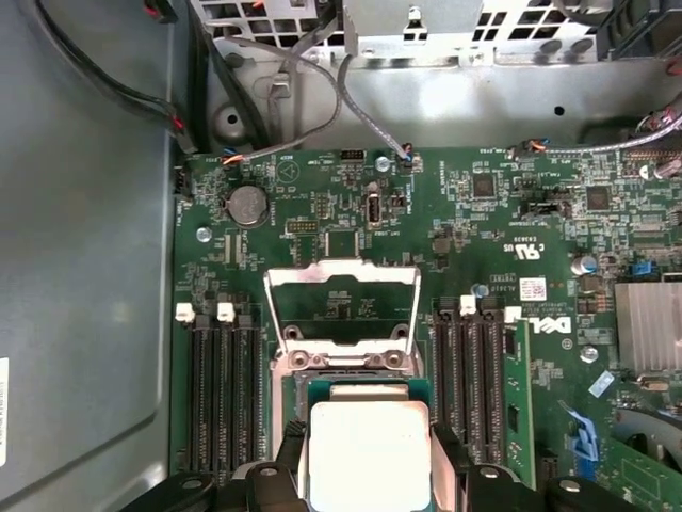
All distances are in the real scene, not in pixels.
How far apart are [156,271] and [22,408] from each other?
3.67 inches

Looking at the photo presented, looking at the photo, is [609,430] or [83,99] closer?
[83,99]

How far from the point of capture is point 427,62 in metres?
0.24

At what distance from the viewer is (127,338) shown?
0.18 metres

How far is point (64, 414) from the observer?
141mm

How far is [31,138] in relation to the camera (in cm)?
12.8

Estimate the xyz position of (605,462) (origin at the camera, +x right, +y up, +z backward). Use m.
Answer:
(0.118, -0.089, -0.184)

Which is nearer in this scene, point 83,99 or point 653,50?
point 83,99

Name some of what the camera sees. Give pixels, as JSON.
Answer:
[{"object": "cpu cover", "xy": [341, 280]}]

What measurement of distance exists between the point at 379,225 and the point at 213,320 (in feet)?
0.31

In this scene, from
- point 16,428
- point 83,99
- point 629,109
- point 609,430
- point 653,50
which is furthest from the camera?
point 629,109

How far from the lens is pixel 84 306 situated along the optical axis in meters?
0.15

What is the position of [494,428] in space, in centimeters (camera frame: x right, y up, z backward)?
(7.5, -8.1, -20.3)

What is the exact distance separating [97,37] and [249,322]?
13.0 cm

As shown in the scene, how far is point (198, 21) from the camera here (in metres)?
0.22

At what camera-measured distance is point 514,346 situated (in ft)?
0.63

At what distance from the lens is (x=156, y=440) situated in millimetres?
203

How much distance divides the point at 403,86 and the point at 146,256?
0.17 metres
